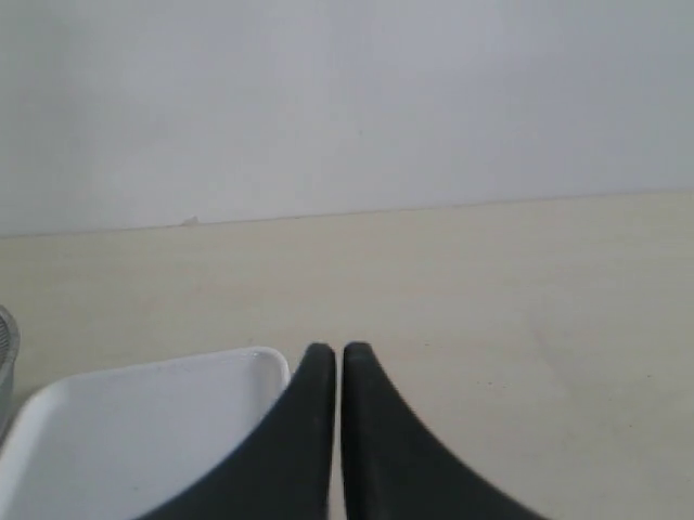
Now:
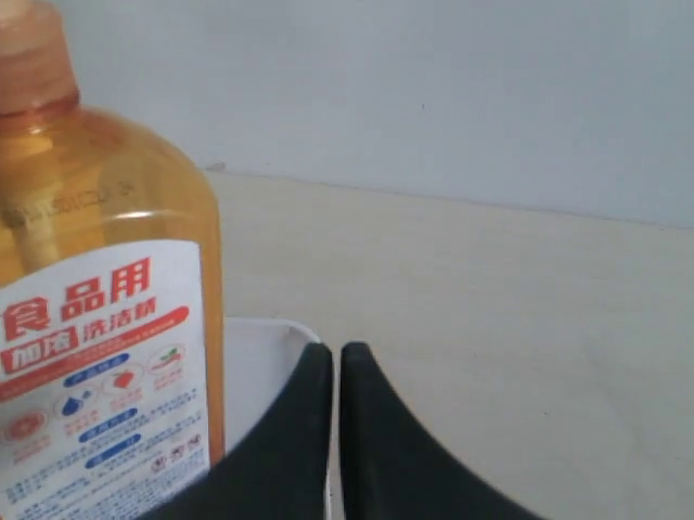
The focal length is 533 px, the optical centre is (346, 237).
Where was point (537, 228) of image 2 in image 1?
[487, 224]
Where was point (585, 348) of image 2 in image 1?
[528, 326]
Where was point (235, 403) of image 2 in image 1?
[214, 426]
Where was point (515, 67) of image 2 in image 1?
[433, 87]
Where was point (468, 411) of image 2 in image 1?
[421, 399]
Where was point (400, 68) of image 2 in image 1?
[332, 106]
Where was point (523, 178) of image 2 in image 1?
[466, 181]
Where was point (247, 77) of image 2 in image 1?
[200, 138]
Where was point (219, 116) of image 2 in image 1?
[183, 176]
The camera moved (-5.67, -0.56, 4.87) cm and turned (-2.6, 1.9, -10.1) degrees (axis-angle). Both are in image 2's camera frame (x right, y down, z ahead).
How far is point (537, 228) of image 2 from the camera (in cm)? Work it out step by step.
In image 1: (487, 224)
Lens distortion: small
Corrected for the turn = (487, 224) rotated by (2.6, -1.9, 10.1) degrees = (471, 223)
Disparity in x = 471 − 537 = -66 px
Pixels from centre = 471 − 346 = 125 px
Depth = (focal length × move right − pixels from centre × move ahead) / disparity = (533 × (-5.67) − 125 × 4.87) / (-66) = (-3022.11 − 608.75) / (-66) = -3630.86 / (-66) = 55.0 cm
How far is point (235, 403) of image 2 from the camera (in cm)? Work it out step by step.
In image 1: (214, 426)
Lens distortion: small
Corrected for the turn = (214, 426) rotated by (2.6, -1.9, 10.1) degrees = (168, 374)
Disparity in x = 168 − 235 = -67 px
Pixels from centre = 168 − 346 = -178 px
Depth = (focal length × move right − pixels from centre × move ahead) / disparity = (533 × (-5.67) − (-178) × 4.87) / (-67) = (-3022.11 − (-866.86)) / (-67) = -2155.25 / (-67) = 32.2 cm
